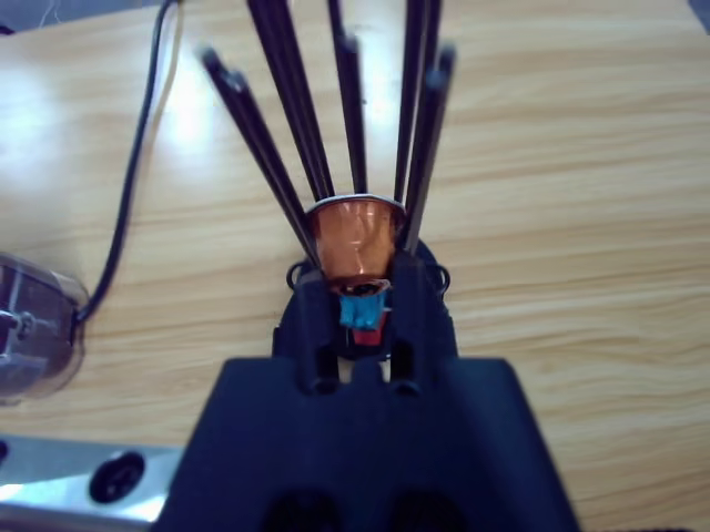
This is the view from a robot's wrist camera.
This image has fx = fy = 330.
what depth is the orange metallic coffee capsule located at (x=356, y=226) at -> It's 10.7 centimetres away.
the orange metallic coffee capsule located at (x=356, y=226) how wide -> Close to 2.6 centimetres.
